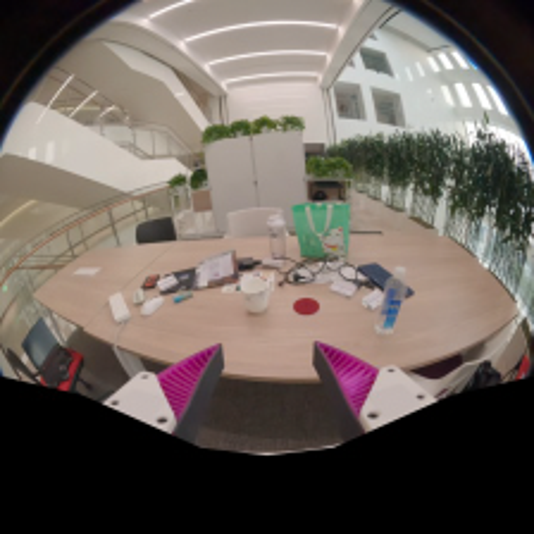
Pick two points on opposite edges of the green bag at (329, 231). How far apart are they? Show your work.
Actual size ≈ 25.0 cm
Endpoints: (296, 231), (349, 231)
Apparent size = 349 − 296 = 53 px
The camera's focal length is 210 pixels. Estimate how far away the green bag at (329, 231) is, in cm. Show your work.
Distance from the camera = focal length × actual size ÷ apparent size = 210 × 25.0 ÷ 53 = 99.1 cm
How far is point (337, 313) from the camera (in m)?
0.65
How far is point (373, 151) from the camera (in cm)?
353.5
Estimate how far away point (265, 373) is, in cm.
47.2
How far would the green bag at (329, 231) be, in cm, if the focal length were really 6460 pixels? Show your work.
Distance from the camera = focal length × actual size ÷ apparent size = 6460 × 25.0 ÷ 53 = 3047.2 cm
